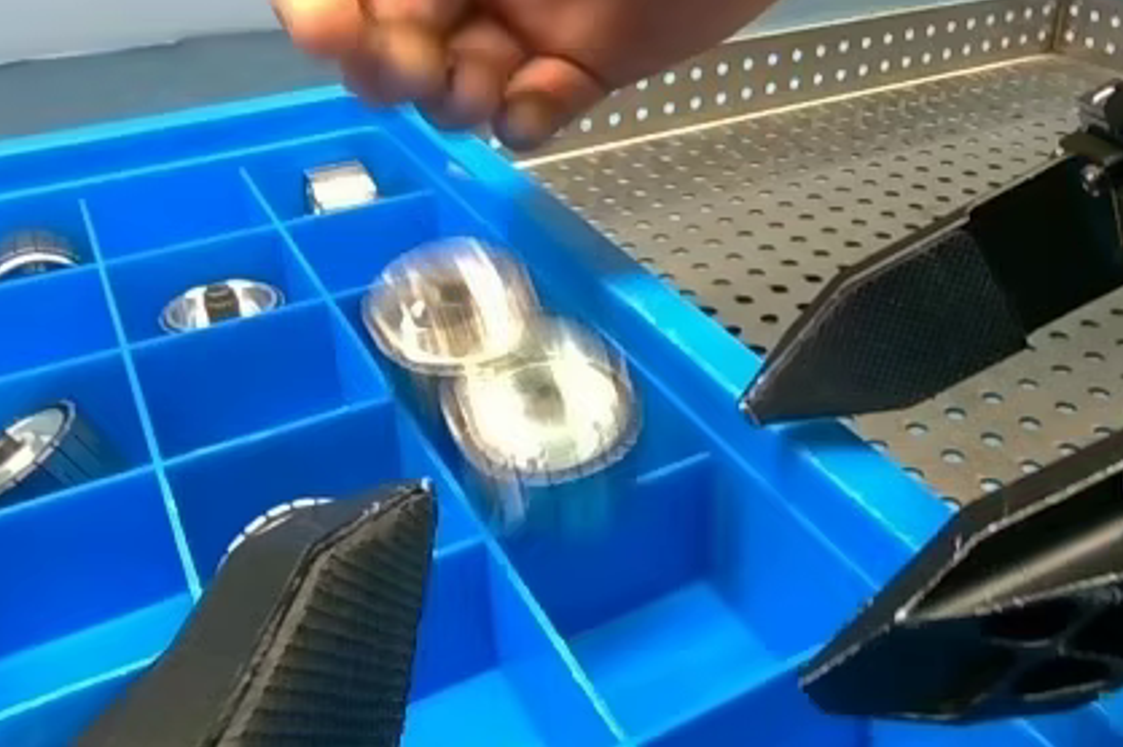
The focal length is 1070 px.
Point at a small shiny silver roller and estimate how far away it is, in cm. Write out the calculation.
Position in the image: (240, 296)
Opposite edges: (162, 316), (277, 288)
Apparent size = sqrt((277 - 162)^2 + (316 - 288)^2) = 118 px
Actual size ≈ 3.0 cm
Depth = focal length * actual size / apparent size = 1070 * 3.0 / 118 = 27.2 cm
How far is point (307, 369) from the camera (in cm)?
27.1
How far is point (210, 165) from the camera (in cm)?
32.9
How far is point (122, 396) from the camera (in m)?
0.246
